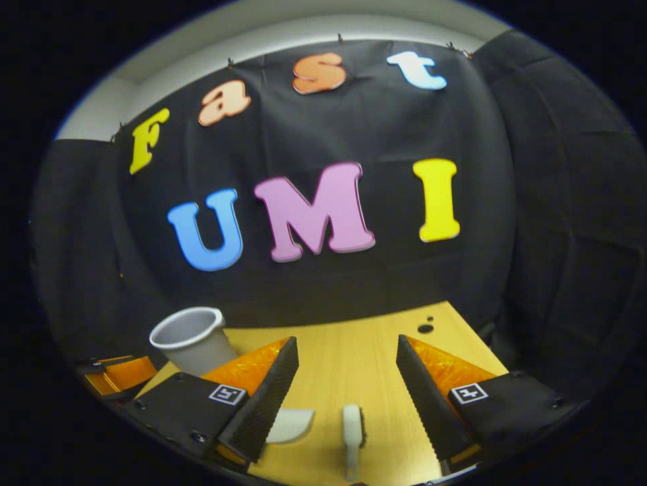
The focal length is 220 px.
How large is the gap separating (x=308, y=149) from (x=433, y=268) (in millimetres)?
611

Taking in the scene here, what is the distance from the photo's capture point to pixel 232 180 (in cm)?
65.8

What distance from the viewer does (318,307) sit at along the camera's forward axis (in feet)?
2.426

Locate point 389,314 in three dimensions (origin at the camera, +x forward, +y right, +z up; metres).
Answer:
(0.722, 0.239, -0.299)

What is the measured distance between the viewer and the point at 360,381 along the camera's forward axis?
429 millimetres

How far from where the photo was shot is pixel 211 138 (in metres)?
0.633

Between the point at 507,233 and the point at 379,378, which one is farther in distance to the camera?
the point at 507,233

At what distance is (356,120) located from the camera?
1.894ft

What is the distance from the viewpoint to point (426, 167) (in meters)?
0.591

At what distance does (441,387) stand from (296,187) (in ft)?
2.133

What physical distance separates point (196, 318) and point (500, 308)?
1.189 metres

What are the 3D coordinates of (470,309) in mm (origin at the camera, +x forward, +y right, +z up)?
(702, 605, -313)

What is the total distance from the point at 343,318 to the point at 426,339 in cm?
32.0

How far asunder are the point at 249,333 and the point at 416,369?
81.0 centimetres

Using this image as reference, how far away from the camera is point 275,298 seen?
74.4 centimetres

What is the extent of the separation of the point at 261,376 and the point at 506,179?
2.942 feet

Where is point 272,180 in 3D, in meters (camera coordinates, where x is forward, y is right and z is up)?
(0.643, -0.163, 0.222)

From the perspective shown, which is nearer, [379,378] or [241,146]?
[379,378]

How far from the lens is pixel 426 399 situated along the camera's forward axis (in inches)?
2.77

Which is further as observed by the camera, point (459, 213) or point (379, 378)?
point (459, 213)

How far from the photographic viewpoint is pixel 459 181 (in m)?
0.592
